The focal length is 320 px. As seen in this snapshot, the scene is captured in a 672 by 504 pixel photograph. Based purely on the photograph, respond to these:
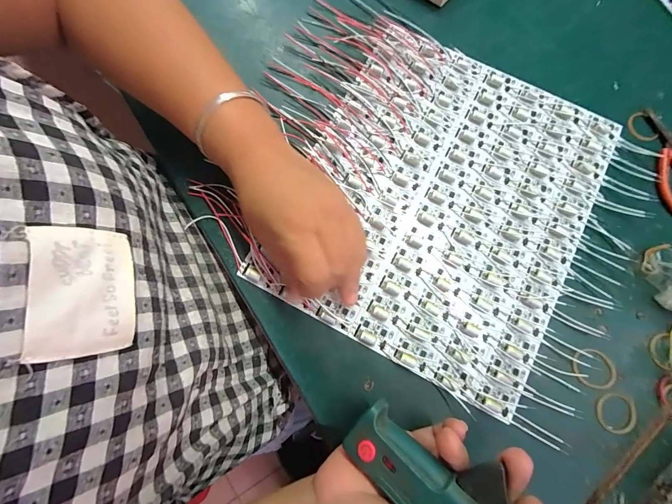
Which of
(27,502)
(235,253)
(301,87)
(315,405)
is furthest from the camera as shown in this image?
(301,87)

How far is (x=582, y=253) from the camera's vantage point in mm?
271

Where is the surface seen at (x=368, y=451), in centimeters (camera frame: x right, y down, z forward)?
(2.1, 12.6, 20.3)

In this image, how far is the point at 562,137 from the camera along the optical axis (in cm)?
29.3

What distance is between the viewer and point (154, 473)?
0.17 m

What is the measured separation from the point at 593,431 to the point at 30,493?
33.1cm

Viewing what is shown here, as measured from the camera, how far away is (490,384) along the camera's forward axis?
0.25 m

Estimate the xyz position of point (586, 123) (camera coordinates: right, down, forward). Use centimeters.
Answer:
(23.0, -11.8, 29.5)

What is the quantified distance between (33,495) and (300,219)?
0.540ft

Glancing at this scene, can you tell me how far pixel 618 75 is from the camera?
1.018 ft

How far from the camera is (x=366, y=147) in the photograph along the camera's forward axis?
11.27 inches

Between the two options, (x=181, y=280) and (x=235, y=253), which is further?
(x=235, y=253)

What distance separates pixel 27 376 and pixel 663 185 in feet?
1.48

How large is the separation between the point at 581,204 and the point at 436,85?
16.9 cm

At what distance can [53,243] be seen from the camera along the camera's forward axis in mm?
139

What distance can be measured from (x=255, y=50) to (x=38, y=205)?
0.26 m

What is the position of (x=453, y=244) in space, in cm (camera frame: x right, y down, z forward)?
(10.0, -0.6, 27.2)

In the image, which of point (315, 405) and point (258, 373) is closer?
point (315, 405)

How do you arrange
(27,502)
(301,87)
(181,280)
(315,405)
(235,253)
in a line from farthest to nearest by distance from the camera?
(301,87)
(235,253)
(315,405)
(181,280)
(27,502)

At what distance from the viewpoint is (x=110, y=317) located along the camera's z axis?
5.88 inches

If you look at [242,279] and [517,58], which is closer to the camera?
[242,279]

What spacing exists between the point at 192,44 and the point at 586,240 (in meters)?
0.34

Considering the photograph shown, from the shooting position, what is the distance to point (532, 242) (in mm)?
273
